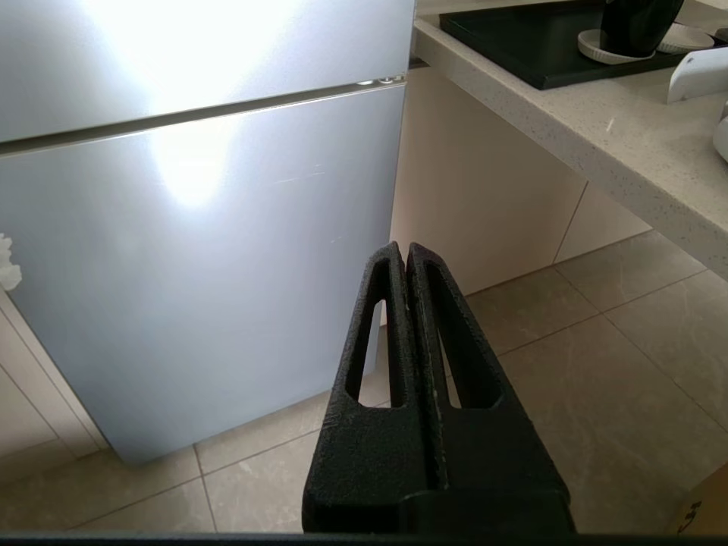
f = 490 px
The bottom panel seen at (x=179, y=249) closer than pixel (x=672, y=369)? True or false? True.
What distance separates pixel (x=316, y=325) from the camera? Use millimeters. Around 1036 millimeters.
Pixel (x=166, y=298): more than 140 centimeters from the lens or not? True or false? False.
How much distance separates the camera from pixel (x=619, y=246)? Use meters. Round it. Around 1.70 meters.
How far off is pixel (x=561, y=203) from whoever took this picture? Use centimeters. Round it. Around 130 centimeters.
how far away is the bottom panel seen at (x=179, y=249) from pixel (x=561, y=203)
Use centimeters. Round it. Around 98 centimeters.
